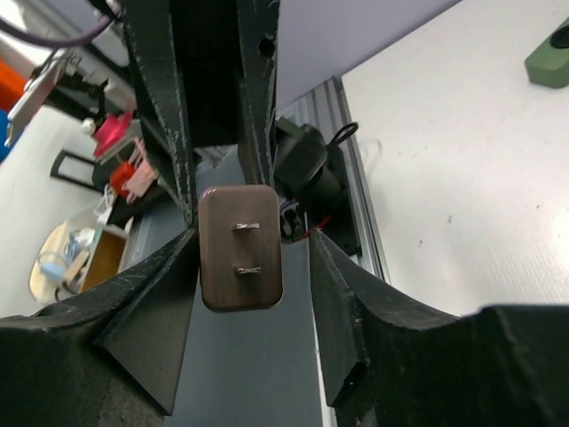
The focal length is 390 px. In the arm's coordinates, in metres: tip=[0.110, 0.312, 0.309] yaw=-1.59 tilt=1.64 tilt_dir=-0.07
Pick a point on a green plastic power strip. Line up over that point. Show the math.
Green plastic power strip: at (550, 66)
Where the gripper would land: (487, 415)
Error right in the image ≈ 0.194 m
Error up in the image ≈ 0.305 m
Image right, in the arm's axes = (cos(yaw), sin(yaw)) = (cos(-1.59), sin(-1.59)) = (-0.019, -1.000)
Image up, in the arm's axes = (-sin(yaw), cos(yaw)) = (1.000, -0.019)
Move = error right · image right + error up · image up = 0.194 · (-0.019, -1.000) + 0.305 · (1.000, -0.019) = (0.301, -0.200) m
Goal = tip + move = (0.110, 0.312) + (0.301, -0.200) = (0.411, 0.112) m
Distance to move = √(0.301² + (-0.200)²) = 0.361 m
Already lined up (within 0.02 m)? 0.361 ≥ 0.02, so no
